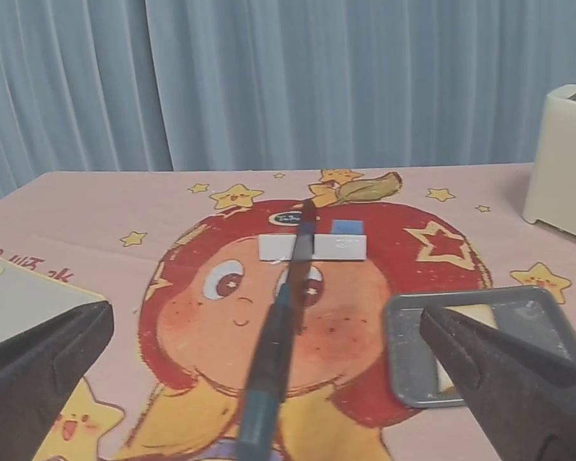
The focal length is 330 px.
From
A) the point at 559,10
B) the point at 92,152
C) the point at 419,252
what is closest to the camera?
the point at 419,252

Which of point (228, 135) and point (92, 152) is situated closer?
point (228, 135)

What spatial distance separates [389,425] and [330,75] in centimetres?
93.2

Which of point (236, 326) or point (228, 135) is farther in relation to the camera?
point (228, 135)

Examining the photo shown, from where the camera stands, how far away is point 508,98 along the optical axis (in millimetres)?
888

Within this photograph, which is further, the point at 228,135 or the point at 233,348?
the point at 228,135

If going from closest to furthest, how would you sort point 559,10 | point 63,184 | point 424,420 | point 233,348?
point 424,420
point 233,348
point 63,184
point 559,10

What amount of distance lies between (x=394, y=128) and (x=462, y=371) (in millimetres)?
1006

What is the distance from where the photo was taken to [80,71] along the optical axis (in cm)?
104.6

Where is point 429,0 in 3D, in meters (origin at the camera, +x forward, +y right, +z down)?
(0.752, 0.423, -0.634)

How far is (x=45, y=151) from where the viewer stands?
1.304m

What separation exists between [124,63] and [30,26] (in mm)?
561

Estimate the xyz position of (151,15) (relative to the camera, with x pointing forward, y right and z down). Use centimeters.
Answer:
(84.4, -43.8, -66.7)

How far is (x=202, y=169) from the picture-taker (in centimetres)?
117.1

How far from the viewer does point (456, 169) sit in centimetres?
52.2

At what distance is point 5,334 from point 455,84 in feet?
3.774

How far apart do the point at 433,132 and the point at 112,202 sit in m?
0.935

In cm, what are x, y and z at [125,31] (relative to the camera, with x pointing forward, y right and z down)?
(89.5, -55.6, -65.0)

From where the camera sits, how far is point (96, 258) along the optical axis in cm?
39.3

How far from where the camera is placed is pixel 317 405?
23.5cm

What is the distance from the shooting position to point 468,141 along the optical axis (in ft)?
3.147

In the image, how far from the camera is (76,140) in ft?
3.993

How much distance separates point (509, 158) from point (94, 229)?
1.202 m
